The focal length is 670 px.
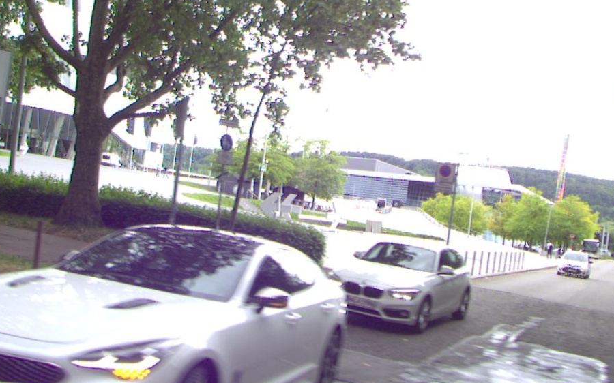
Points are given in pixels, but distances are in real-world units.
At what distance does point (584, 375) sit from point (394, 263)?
4579 millimetres

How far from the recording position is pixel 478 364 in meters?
9.27

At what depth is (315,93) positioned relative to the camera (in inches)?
771

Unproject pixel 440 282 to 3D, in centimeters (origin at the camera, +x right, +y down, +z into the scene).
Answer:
(231, 153, 1177)

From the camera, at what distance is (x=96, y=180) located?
64.9 feet

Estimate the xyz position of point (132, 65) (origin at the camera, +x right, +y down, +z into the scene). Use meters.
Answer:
(-6.24, -4.33, 23.92)

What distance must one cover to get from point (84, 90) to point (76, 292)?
17.1m

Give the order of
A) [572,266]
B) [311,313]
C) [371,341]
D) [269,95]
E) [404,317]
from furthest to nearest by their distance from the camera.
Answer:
[572,266]
[269,95]
[404,317]
[371,341]
[311,313]

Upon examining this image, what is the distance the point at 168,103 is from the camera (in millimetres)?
21548

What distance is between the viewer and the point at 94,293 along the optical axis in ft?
13.5

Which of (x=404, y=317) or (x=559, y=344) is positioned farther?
(x=559, y=344)

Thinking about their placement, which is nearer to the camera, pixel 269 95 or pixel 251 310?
pixel 251 310

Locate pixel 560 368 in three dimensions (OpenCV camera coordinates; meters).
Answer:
(3.66, 2.48, 9.86)

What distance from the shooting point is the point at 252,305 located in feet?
15.3

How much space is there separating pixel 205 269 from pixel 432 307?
5616 millimetres

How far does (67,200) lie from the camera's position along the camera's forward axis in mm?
19881

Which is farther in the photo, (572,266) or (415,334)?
(572,266)

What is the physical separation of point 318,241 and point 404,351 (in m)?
10.3

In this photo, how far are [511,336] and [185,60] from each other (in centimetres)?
1524

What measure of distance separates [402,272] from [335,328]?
17.3 feet

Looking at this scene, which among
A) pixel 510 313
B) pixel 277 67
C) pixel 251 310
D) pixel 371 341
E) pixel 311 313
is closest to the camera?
pixel 251 310

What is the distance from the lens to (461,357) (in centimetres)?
953

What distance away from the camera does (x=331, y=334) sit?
6.24 m
